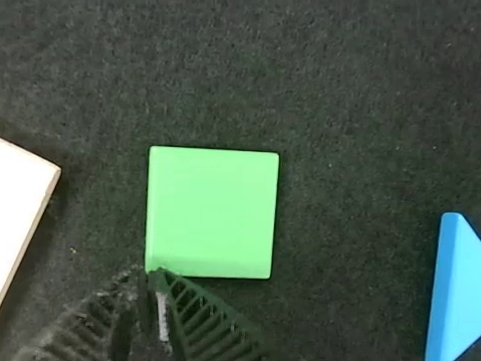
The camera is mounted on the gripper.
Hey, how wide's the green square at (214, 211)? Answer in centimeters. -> Approx. 3.7 centimeters
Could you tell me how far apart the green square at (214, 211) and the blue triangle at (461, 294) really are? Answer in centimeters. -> Approx. 7.8 centimeters
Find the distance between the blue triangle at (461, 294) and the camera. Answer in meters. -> Approx. 0.136 meters
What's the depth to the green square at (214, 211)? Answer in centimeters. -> Approx. 12.8 centimeters
